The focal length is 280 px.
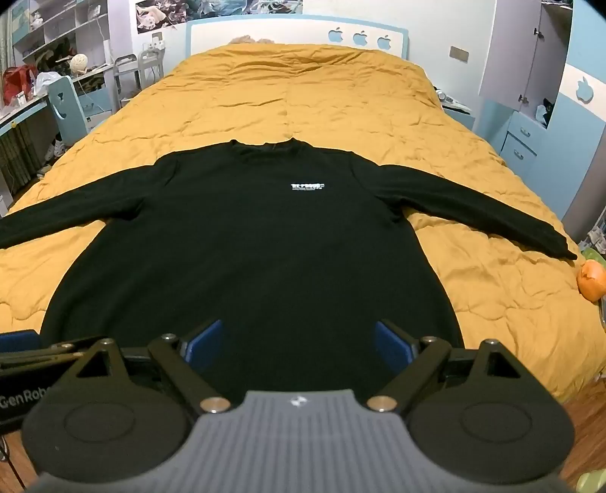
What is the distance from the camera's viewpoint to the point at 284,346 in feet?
1.001

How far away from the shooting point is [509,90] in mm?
1205

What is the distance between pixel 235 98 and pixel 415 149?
80.9 centimetres

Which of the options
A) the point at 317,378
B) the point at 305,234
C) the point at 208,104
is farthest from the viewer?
the point at 208,104

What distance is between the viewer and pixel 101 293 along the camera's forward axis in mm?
323

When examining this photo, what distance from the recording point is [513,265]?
1.450 ft

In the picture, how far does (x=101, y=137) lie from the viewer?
2.538 feet

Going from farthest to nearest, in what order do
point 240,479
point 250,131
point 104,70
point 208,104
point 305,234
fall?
point 104,70
point 208,104
point 250,131
point 305,234
point 240,479

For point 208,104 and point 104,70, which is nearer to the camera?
point 208,104

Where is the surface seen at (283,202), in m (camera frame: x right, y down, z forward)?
(-0.035, -0.093, 0.497)

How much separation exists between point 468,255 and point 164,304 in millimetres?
483

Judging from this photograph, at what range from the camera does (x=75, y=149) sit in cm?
69.3

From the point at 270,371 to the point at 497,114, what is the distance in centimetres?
214.0

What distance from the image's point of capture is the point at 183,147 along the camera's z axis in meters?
0.697

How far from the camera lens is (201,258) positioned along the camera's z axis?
0.388 meters

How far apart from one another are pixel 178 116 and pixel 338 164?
706 millimetres

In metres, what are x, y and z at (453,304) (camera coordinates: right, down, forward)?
(0.221, 0.071, 0.375)

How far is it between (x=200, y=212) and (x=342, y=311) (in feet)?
0.920

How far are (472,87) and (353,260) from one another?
2059 millimetres

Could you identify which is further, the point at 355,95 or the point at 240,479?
the point at 355,95

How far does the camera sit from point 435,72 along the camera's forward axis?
156.4cm

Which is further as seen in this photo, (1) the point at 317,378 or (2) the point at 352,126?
(2) the point at 352,126

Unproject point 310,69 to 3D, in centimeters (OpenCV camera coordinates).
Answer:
(4.4, -109.7, 143.6)
